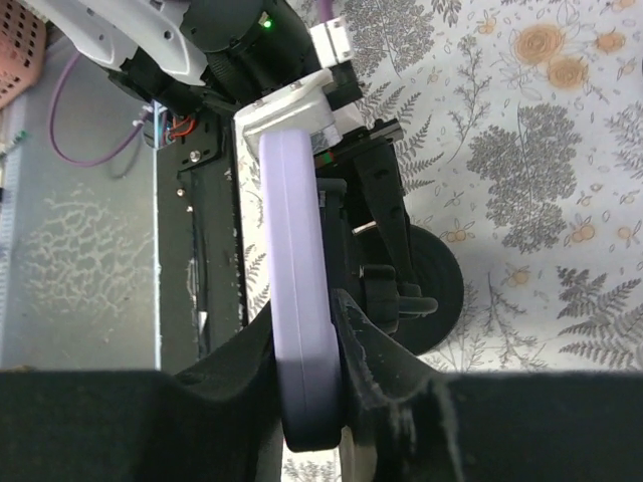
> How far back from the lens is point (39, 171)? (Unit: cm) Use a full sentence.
The distance from the camera to point (39, 171) is 72.6 centimeters.
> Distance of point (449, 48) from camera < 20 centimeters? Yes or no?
No.
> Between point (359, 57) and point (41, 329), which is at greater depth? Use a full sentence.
Between point (359, 57) and point (41, 329), the object deeper in the scene is point (41, 329).
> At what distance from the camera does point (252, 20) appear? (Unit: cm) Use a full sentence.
The depth of point (252, 20) is 23.4 centimeters.
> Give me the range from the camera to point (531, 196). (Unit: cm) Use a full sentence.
Point (531, 196) appears at a camera distance of 36.5 centimeters.
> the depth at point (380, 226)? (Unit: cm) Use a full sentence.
Seen from the camera, point (380, 226) lies at a depth of 26.7 centimeters.
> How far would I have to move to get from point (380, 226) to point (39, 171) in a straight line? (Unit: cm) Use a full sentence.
The distance from point (380, 226) to point (39, 171) is 69.9 centimeters.
